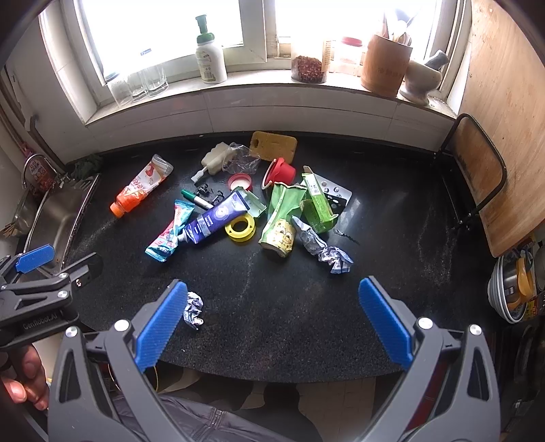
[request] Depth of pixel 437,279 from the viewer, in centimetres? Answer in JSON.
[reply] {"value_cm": 33.2}
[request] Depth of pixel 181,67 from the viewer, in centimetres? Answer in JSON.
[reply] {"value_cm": 38.8}
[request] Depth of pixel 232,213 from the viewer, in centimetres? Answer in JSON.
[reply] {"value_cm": 38.7}
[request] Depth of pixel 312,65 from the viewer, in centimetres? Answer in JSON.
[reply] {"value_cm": 34.5}
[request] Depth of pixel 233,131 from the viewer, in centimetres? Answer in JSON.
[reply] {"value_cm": 49.5}
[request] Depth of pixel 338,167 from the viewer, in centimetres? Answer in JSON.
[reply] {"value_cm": 47.7}
